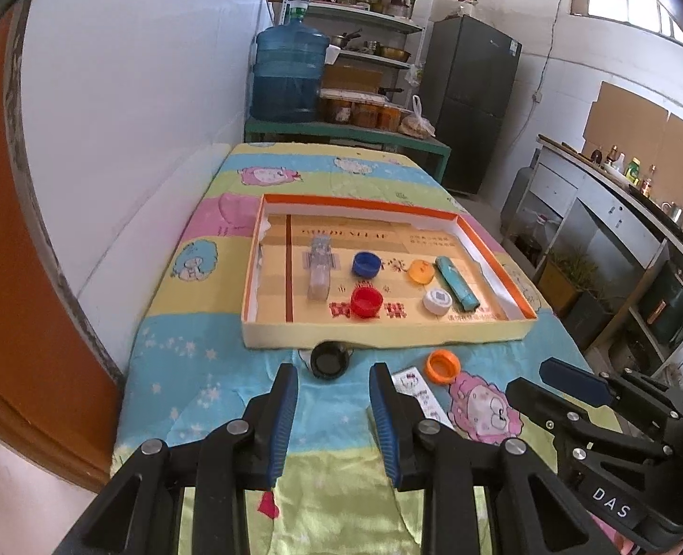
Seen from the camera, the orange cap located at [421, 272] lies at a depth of 12.4 in.
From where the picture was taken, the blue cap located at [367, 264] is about 12.5 in away.
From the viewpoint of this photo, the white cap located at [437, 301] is 11.2 in away.
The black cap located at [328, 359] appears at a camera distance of 8.7 in.
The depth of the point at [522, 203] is 53.7 in.
